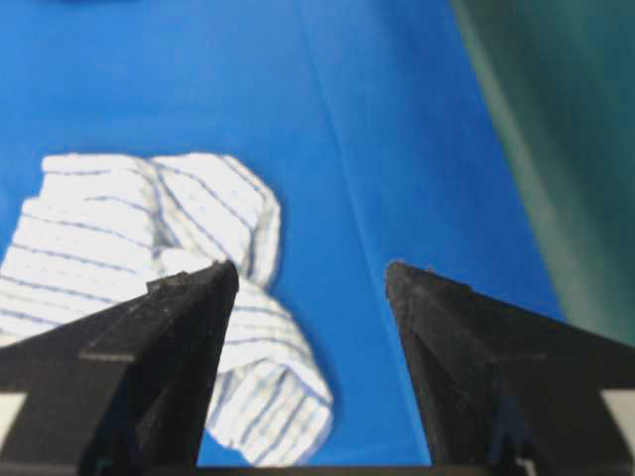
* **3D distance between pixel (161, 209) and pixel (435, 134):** 0.228 meters.
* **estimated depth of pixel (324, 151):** 0.519 meters.
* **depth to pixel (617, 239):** 0.469 meters.
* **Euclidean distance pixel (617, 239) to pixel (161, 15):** 0.397 meters.
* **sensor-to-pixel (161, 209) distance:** 0.475 meters.
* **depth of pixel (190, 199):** 0.483 meters.
